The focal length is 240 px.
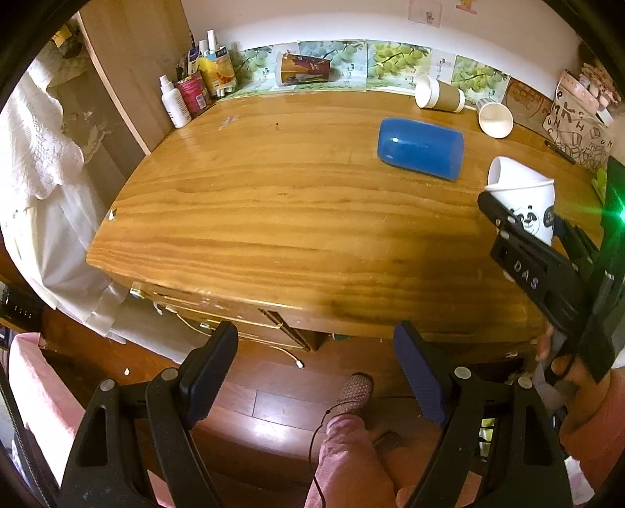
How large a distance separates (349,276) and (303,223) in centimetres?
7.5

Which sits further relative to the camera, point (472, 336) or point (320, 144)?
point (320, 144)

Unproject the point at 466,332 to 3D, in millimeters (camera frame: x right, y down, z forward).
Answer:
(143, 66, 183)

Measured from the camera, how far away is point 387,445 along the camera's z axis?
639 mm

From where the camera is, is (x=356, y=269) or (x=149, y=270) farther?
(x=149, y=270)

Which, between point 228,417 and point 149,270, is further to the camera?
point 228,417

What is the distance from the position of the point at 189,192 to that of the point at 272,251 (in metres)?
0.17

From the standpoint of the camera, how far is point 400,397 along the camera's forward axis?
753 mm

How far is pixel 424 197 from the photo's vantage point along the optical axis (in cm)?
24.8

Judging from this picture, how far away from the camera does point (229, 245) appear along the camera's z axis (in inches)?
9.58

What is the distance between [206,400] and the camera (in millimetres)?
73

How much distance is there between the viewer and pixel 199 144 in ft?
1.16

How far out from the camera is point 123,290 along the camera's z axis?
0.46 metres

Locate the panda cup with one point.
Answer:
[527,203]

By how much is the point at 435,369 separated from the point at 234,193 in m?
0.28

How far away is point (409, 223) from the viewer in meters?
0.23

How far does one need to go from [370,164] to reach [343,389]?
76.0cm

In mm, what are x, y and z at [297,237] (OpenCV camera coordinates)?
(-16, -24, 239)
